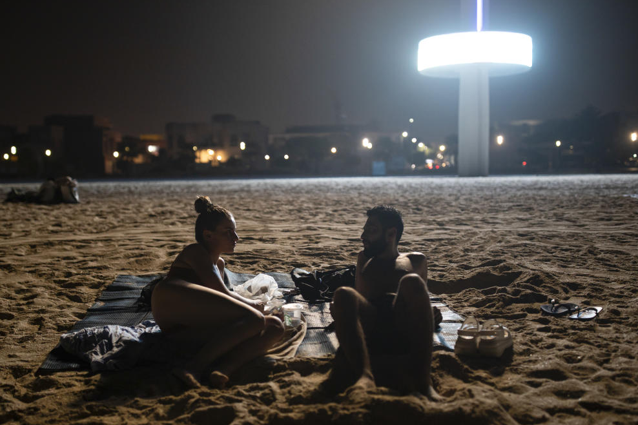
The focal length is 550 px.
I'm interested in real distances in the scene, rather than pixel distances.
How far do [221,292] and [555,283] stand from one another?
3.23 metres

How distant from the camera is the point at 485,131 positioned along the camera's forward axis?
115 ft

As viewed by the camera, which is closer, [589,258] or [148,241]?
[589,258]

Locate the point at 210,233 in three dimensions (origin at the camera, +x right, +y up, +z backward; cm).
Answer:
(-65, -12, -329)

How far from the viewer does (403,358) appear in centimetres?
303

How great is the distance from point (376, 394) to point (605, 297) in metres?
2.90

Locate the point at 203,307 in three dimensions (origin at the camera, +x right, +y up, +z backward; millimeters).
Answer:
(-686, -566, -3235)

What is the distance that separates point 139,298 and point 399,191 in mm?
14593

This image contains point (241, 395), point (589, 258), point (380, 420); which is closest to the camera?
point (380, 420)

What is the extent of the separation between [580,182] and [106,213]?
18.2m

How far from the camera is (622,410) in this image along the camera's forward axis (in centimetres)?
265

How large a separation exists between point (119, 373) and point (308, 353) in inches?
45.0

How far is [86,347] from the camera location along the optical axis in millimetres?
3420

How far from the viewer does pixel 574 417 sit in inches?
102

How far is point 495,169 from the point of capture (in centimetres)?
5008

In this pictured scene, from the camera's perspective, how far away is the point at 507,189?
59.7 ft

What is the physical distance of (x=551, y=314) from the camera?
4.21 m

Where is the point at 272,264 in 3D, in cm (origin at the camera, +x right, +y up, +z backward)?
(-53, -59, -625)

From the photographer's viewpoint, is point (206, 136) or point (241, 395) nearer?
point (241, 395)

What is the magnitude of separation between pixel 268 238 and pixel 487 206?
6337 millimetres

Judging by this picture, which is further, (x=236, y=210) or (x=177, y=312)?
(x=236, y=210)

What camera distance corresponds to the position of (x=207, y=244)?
3.34 m

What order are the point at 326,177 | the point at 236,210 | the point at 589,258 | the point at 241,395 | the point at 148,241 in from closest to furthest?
the point at 241,395 → the point at 589,258 → the point at 148,241 → the point at 236,210 → the point at 326,177
